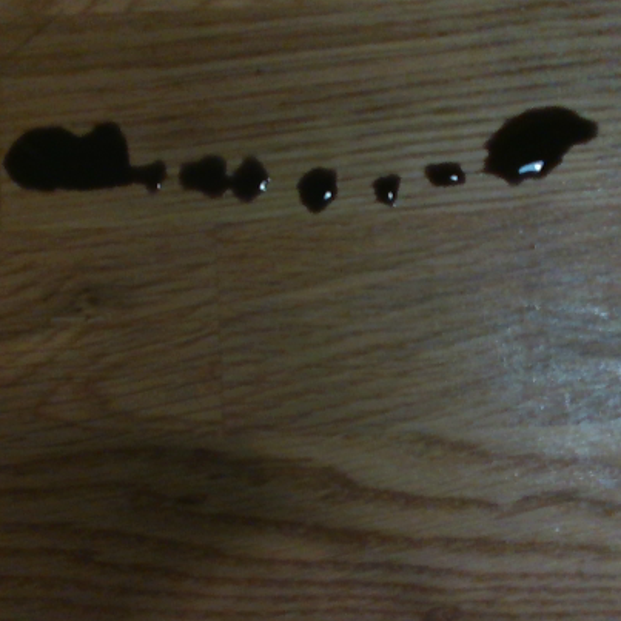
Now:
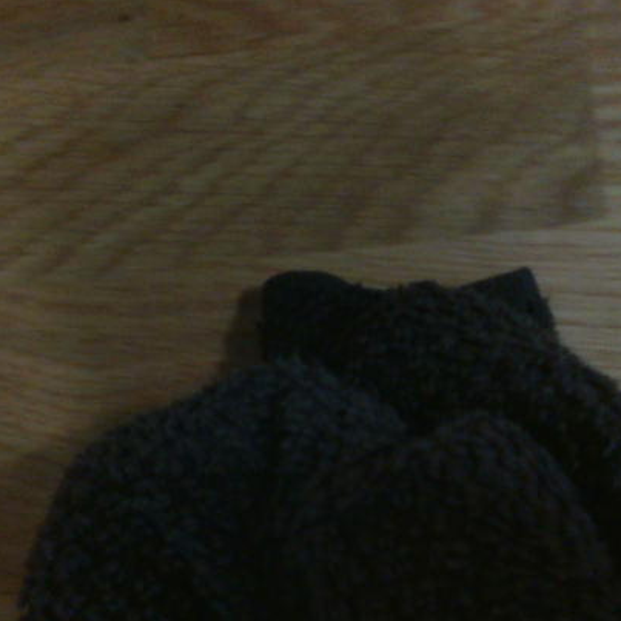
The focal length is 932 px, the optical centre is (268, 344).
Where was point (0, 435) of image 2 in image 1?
out of view
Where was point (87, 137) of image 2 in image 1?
out of view
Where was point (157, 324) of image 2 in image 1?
out of view
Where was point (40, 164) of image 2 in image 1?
out of view
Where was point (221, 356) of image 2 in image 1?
out of view
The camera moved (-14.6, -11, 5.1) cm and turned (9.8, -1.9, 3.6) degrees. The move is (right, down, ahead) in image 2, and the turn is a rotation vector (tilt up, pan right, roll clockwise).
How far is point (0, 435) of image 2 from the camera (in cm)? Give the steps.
In image 1: out of view, so can't triangulate
Depth ≈ 19.8 cm
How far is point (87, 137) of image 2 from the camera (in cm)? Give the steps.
In image 1: out of view, so can't triangulate
Depth ≈ 21.1 cm
